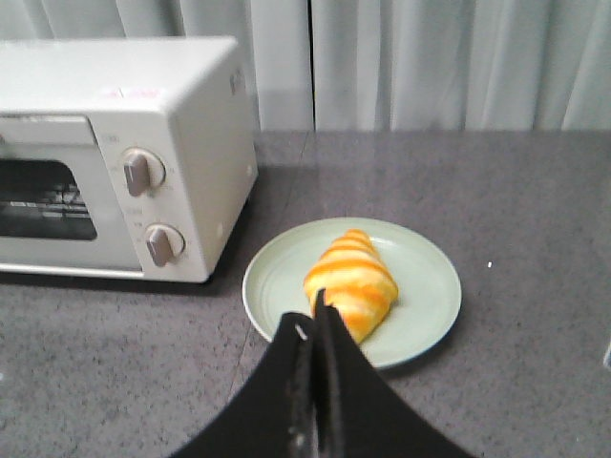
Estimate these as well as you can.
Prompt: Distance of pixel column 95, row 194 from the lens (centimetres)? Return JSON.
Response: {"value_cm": 39.8}

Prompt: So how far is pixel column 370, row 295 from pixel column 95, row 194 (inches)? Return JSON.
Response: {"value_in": 9.7}

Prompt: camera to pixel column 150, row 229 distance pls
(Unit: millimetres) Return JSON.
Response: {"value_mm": 405}

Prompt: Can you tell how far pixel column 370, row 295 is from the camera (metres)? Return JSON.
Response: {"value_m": 0.398}

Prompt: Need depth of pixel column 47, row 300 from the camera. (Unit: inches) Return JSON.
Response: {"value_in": 18.6}

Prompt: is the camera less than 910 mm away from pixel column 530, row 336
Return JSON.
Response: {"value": true}

